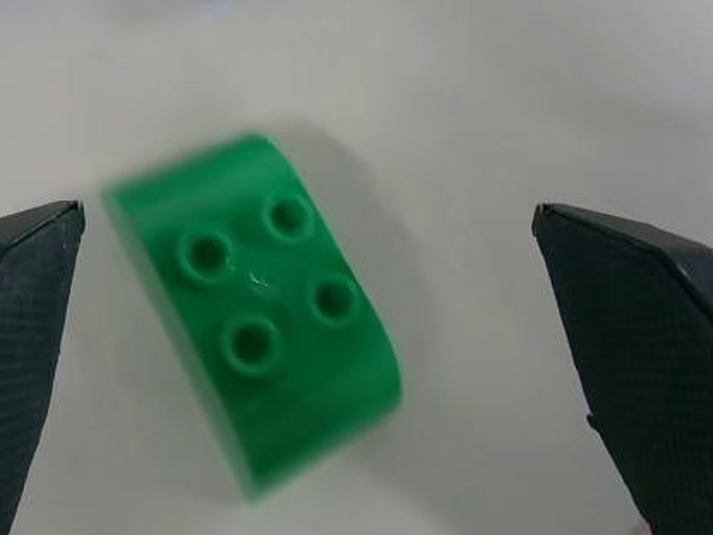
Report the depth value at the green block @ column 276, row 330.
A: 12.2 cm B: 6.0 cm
A

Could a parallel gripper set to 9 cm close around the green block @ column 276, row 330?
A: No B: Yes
B

